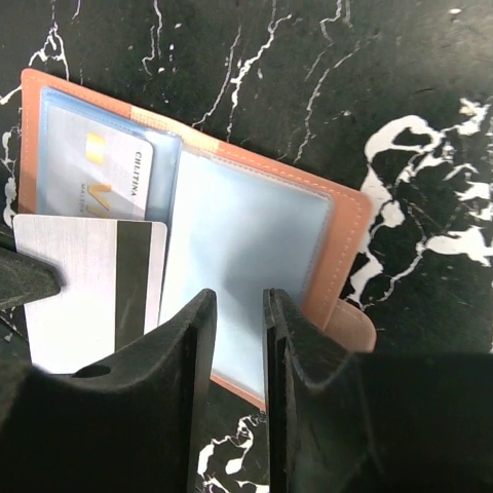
**Question:** Would the hand remain short of the thin credit card @ column 108, row 261 following a 3 cm forward move along its axis?
**Answer:** no

**Question:** How far is the thin credit card @ column 108, row 261 displaced sideways from the gripper fingers (cm)? Positive means right.
**Answer:** -5.2

